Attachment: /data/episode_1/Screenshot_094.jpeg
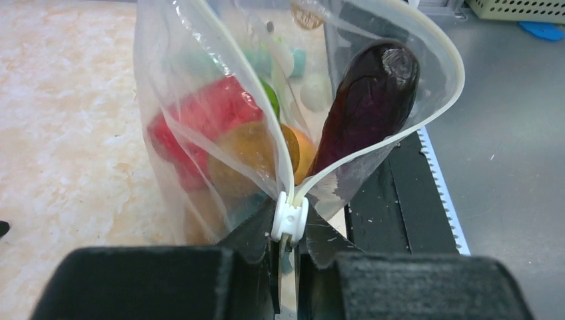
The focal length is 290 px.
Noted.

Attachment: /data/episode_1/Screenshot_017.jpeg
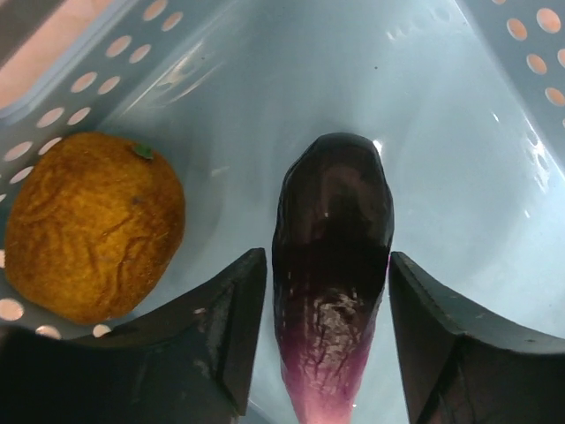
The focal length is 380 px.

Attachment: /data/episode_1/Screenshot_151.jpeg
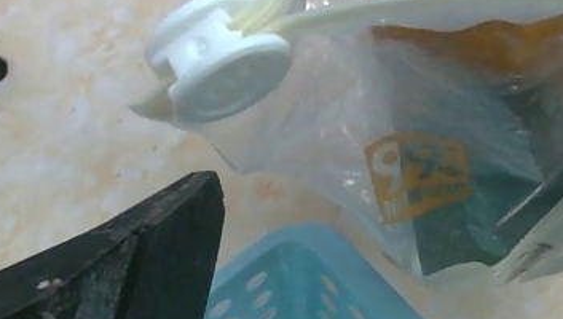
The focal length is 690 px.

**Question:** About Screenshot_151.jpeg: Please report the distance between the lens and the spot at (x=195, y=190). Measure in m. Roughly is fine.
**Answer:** Around 0.14 m

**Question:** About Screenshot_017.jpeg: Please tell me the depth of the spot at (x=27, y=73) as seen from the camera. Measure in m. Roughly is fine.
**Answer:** Around 0.15 m

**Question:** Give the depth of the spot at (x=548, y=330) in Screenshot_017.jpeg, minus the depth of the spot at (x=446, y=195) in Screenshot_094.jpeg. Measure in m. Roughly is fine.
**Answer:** -0.17 m

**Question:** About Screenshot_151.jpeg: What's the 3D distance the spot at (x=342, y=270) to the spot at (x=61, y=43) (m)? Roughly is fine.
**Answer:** Around 0.24 m

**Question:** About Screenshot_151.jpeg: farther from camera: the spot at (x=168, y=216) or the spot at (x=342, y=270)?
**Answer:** The spot at (x=342, y=270)

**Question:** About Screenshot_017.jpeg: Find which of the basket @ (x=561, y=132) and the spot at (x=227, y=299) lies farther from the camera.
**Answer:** The basket @ (x=561, y=132)

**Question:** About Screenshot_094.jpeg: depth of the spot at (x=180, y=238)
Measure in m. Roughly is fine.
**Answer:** Around 0.31 m

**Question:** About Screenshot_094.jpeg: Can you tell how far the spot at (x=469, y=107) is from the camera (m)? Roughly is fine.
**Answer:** Around 0.46 m

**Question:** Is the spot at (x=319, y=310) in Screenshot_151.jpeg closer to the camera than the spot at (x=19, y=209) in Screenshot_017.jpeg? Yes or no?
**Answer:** No

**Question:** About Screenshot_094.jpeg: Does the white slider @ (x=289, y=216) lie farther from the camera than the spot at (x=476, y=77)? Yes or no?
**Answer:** No

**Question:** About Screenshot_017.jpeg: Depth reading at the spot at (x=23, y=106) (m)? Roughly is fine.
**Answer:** Around 0.11 m

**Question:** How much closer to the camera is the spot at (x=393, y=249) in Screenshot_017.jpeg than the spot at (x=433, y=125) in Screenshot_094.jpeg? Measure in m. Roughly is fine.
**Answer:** 0.26 m

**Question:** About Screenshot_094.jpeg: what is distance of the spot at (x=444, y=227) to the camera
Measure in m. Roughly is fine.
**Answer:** Around 0.33 m

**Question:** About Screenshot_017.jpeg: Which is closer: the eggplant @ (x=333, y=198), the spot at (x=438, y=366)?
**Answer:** The spot at (x=438, y=366)

